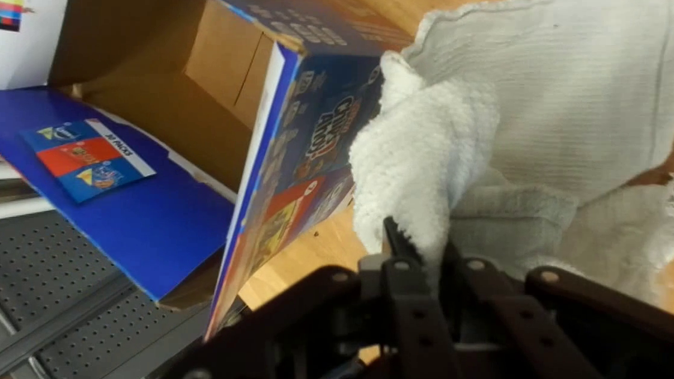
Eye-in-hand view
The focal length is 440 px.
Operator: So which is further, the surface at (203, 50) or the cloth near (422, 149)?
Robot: The surface at (203, 50).
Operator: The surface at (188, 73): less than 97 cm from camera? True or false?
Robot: True.
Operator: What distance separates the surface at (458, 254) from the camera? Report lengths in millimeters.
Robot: ~138 mm.
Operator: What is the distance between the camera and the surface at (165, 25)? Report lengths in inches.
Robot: ~16.5 in.
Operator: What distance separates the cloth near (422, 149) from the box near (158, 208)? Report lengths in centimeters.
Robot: ~18.3 cm.
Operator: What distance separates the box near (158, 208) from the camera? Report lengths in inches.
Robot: ~10.7 in.
